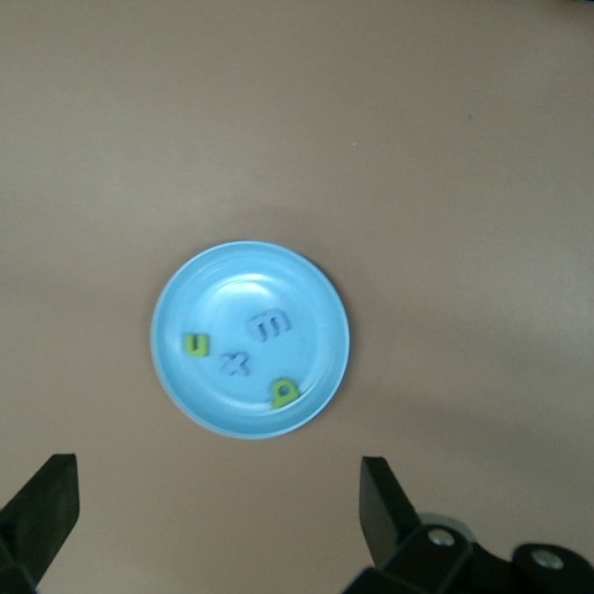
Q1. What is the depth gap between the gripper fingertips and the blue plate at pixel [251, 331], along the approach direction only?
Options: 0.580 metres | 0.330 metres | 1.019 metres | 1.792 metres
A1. 0.330 metres

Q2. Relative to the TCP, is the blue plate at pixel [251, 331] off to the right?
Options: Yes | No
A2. Yes

